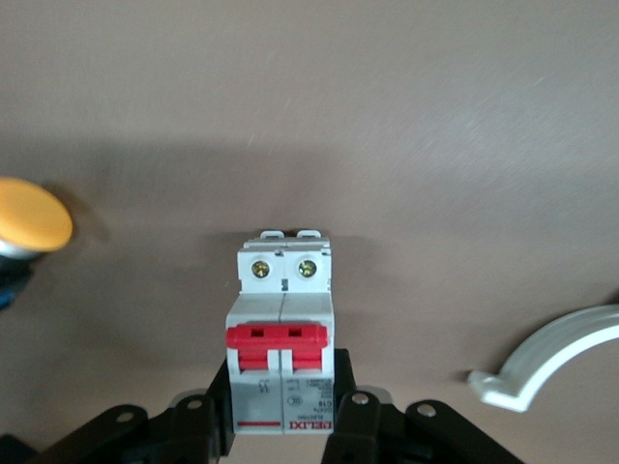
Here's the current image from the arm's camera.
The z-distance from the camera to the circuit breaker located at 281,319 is 13.0 centimeters.
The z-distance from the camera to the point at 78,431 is 10.2 centimeters.
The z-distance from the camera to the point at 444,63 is 16.8 centimeters.
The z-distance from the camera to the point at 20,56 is 17.0 centimeters.
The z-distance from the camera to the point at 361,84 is 17.0 centimeters.
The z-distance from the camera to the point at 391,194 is 18.0 centimeters.
